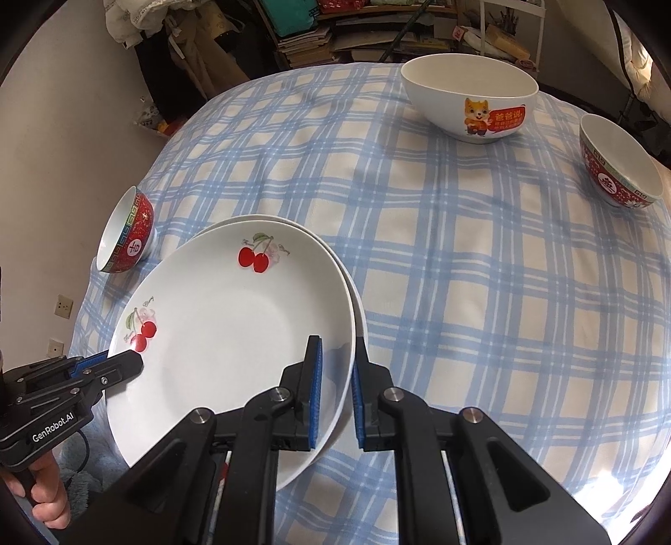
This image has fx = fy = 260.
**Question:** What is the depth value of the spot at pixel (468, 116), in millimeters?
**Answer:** 154 mm

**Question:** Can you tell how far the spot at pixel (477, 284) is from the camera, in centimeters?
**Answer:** 15.3 cm

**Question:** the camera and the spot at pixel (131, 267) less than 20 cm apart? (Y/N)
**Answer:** N

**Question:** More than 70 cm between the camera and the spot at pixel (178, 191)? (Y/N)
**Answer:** N

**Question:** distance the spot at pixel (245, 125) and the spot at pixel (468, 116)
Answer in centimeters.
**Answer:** 28.3 cm

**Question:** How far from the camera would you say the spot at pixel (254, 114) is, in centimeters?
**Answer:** 30.5 cm

